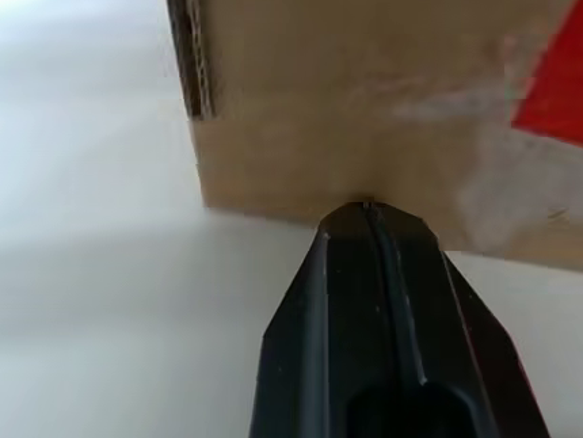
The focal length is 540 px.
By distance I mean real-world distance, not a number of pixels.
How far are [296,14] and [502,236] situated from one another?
5.7 centimetres

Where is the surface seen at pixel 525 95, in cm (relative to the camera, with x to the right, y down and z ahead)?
(3.3, -1.7, 7.2)

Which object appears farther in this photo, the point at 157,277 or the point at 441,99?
the point at 157,277

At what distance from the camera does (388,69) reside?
7.3 cm

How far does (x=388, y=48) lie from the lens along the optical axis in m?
0.070

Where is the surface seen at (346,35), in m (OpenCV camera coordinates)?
(0.007, -0.024, 0.070)

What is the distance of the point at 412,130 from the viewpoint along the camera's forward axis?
0.080 m

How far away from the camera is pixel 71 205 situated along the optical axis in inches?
4.43

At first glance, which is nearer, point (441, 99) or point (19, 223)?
point (441, 99)

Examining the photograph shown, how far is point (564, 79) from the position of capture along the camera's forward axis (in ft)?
0.227

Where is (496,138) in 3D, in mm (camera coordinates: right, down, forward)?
(31, -12, 79)

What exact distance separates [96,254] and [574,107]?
8.7 cm

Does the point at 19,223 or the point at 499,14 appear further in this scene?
the point at 19,223

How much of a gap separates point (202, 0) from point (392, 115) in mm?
31

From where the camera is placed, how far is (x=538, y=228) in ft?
0.306

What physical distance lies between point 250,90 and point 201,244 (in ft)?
0.118

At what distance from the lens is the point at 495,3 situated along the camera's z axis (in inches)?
2.50

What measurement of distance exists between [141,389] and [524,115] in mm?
73

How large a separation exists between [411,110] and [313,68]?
0.016 m

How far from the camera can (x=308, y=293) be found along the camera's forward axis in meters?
0.068

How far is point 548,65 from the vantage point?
0.068 metres
